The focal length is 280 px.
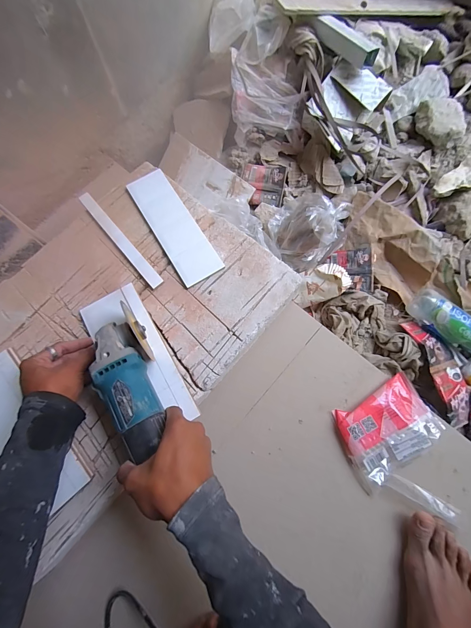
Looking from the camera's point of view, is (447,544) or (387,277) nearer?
(447,544)

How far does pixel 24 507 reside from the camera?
11.42 inches

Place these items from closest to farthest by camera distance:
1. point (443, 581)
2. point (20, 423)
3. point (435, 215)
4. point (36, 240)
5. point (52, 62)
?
point (20, 423) → point (443, 581) → point (52, 62) → point (36, 240) → point (435, 215)

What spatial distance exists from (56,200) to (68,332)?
0.322 metres

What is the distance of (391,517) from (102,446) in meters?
0.452

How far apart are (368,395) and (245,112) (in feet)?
2.004

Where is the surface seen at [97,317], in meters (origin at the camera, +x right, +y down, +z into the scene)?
(-0.224, 0.005, 0.457)

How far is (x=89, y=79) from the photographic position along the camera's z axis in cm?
50.3

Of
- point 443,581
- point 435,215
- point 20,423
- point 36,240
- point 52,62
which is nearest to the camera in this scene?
point 20,423

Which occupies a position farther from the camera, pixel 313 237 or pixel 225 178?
pixel 225 178

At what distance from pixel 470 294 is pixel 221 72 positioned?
0.695m

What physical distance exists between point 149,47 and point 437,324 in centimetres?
76.5

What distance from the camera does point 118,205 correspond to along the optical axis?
528 mm

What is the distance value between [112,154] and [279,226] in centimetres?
41.3

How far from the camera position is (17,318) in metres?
0.470

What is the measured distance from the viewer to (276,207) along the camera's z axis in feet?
2.087

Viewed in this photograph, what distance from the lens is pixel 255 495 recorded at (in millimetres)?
448

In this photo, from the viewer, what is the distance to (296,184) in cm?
64.7

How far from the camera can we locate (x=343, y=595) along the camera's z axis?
16.09 inches

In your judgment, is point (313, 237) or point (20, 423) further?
point (313, 237)

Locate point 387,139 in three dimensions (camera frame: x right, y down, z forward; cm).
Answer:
(33.4, -38.4, 61.8)

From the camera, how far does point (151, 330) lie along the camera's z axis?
1.489 ft

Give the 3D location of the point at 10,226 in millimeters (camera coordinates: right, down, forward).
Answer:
(-406, -157, 506)
